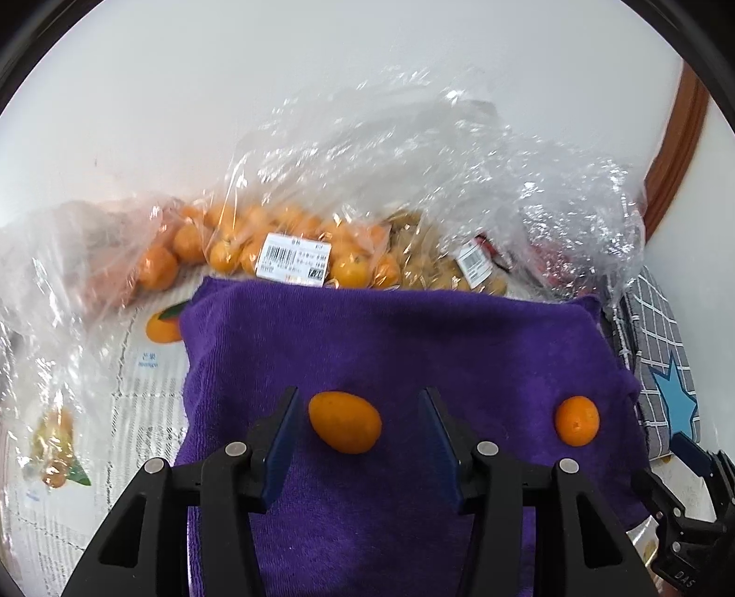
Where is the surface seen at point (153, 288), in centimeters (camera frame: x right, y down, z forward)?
(-18.0, -1.2, 19.4)

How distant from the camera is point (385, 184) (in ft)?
0.828

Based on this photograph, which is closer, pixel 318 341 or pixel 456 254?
pixel 318 341

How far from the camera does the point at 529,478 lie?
0.061 meters

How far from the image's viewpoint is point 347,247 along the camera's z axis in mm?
227

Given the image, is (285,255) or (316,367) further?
(285,255)

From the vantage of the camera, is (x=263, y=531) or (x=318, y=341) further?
(x=318, y=341)

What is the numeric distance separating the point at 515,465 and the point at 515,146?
0.943 feet

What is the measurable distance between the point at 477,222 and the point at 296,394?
0.720ft

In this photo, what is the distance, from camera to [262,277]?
0.220 metres

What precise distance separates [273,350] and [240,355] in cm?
2.4

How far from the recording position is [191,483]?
0.188 feet

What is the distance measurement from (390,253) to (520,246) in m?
0.133

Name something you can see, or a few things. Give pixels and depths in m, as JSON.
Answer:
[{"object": "tabletop", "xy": [147, 398], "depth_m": 0.144}, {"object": "purple towel", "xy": [413, 351], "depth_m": 0.204}]

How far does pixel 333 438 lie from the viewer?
136 millimetres

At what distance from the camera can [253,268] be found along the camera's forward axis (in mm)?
220

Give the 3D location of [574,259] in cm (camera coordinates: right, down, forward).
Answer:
(22.7, -4.7, 25.5)

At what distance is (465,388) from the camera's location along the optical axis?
19.1cm
